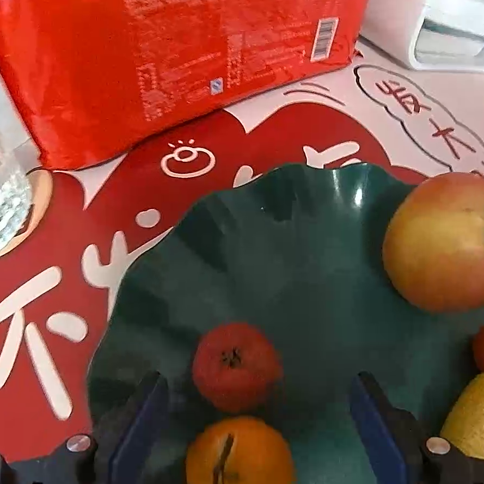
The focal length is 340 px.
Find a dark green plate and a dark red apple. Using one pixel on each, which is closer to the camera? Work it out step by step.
Dark green plate: pixel (282, 254), depth: about 15.8 cm
Dark red apple: pixel (236, 365), depth: about 12.0 cm
Comparison: 12.0 < 15.8
Closer to the camera: dark red apple
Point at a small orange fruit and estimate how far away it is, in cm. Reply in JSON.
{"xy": [239, 467], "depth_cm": 10.1}
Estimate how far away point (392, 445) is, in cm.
7.6
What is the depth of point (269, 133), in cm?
21.1
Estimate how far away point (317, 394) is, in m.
0.140
